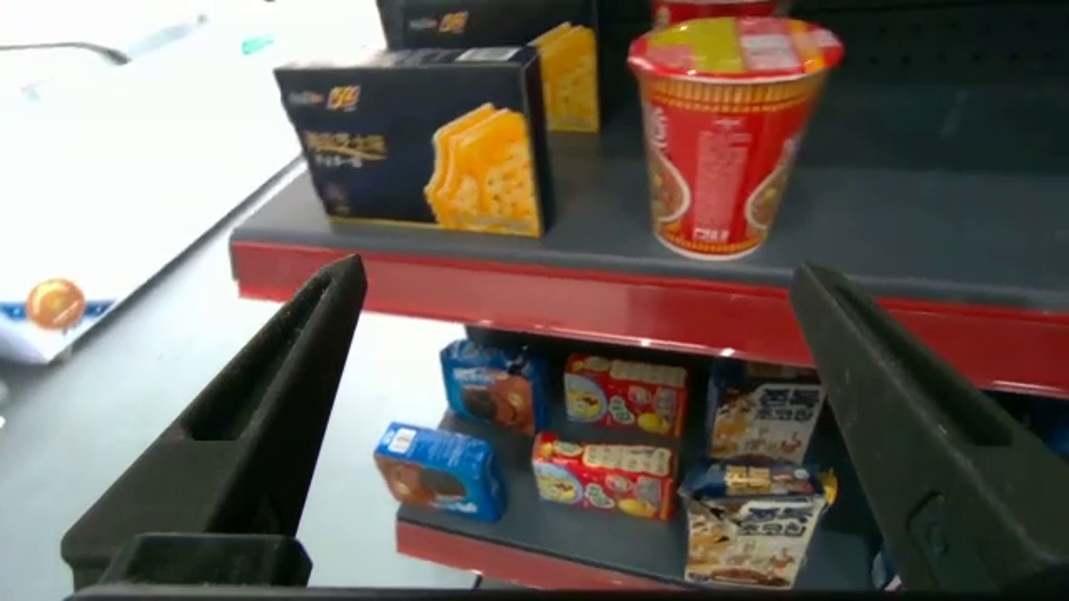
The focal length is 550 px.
depth order the noodle cup at (729, 72) vs the cracker box at (440, 468) - farther ... cracker box
object length the cracker box at (440, 468) (cm) ... 14
